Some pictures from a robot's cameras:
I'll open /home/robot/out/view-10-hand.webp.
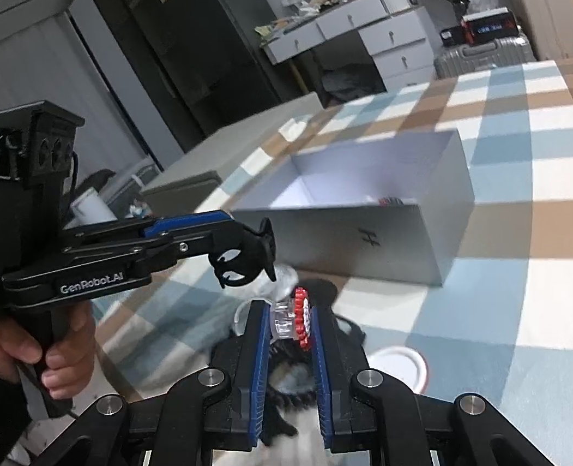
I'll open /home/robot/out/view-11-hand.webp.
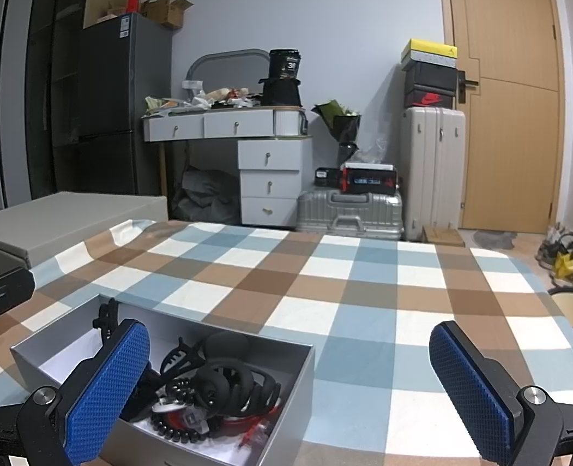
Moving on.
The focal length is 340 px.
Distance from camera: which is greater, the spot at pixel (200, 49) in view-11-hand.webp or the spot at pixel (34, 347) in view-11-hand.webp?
the spot at pixel (200, 49) in view-11-hand.webp
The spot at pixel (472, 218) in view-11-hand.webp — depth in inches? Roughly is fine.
79 inches
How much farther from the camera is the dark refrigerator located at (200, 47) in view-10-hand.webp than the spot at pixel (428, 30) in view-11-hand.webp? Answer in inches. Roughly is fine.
15 inches
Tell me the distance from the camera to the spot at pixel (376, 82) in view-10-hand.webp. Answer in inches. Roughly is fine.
73 inches
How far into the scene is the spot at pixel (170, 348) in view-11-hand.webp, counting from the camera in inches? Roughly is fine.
9 inches
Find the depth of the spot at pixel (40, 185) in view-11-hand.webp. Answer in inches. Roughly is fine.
88 inches
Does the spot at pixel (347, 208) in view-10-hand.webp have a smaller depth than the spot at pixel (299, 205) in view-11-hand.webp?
yes
